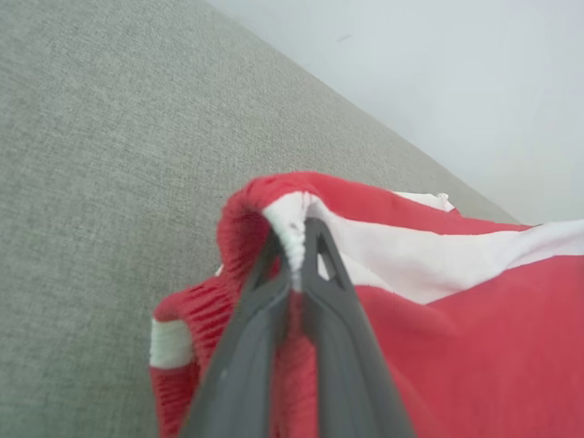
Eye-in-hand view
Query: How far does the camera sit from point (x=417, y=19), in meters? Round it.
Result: 0.49 m
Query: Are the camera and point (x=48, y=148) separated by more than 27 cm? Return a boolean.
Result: false
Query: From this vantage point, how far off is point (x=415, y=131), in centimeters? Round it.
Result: 64 cm
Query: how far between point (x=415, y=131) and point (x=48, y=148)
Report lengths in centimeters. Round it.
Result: 59 cm
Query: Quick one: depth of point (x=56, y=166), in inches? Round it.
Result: 5 in
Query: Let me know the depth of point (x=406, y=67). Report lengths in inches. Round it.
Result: 21 in
